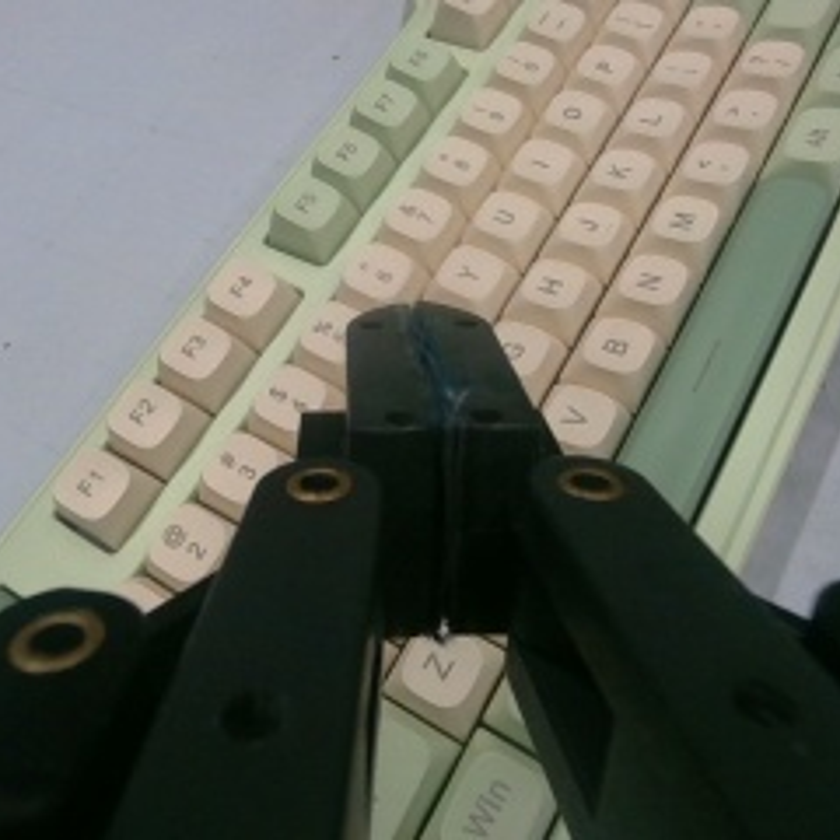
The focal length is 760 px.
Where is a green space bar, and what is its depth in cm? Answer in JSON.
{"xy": [673, 446], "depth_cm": 15.0}
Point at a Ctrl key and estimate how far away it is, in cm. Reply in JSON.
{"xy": [498, 803], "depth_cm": 12.5}
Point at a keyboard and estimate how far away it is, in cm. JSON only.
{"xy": [603, 169], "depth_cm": 18.5}
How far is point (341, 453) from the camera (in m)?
0.092
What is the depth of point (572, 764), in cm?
7.1
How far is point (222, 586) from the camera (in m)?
0.065
